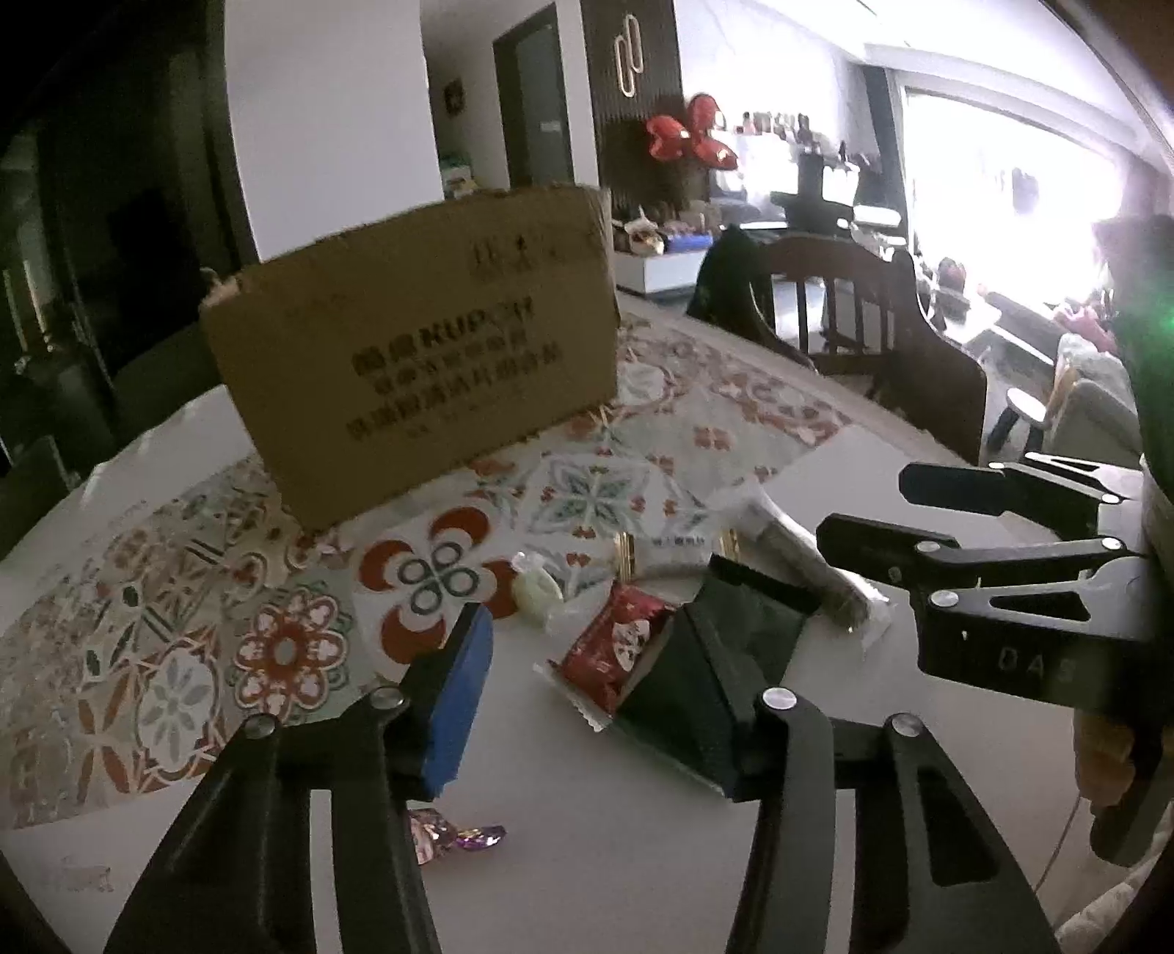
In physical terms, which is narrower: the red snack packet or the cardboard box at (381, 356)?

The red snack packet.

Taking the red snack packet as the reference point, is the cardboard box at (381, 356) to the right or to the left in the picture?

Left.

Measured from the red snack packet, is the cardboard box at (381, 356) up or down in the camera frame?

Up.

